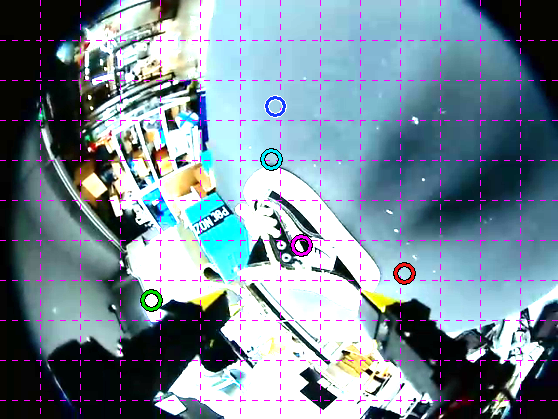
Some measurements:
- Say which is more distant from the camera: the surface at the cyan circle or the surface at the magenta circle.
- the surface at the cyan circle
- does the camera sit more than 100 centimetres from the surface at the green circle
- yep
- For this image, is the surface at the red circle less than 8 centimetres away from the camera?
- nope
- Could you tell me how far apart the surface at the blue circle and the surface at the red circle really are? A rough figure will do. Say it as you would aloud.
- twenty-eight centimetres
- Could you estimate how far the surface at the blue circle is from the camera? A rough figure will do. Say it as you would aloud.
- twenty-one centimetres
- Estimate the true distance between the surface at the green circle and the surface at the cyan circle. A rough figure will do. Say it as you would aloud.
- four hundred thirty-seven centimetres
